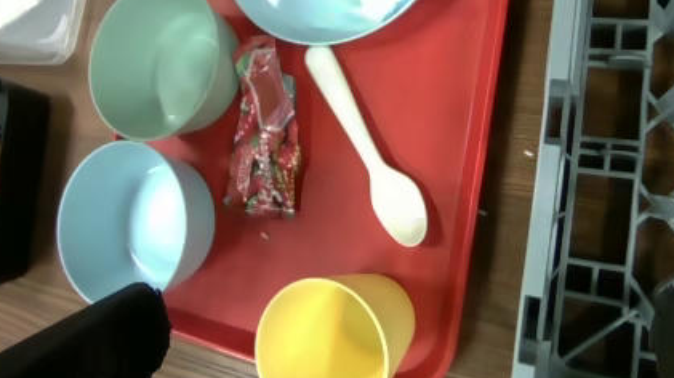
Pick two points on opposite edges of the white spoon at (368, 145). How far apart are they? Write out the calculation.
Physical size ≈ 15.3 cm
Opposite edges: (319, 46), (418, 244)
Size in pixels = √((418 - 319)² + (244 - 46)²) = 221 px
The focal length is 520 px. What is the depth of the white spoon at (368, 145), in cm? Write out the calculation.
Depth = focal length × physical size / size in pixels = 520 × 15.3 / 221 = 36.0 cm
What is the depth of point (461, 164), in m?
0.34
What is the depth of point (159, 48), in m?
0.42
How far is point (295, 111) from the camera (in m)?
0.38
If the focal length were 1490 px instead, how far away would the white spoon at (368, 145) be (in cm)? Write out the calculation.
Depth = focal length × physical size / size in pixels = 1490 × 15.3 / 221 = 103.2 cm
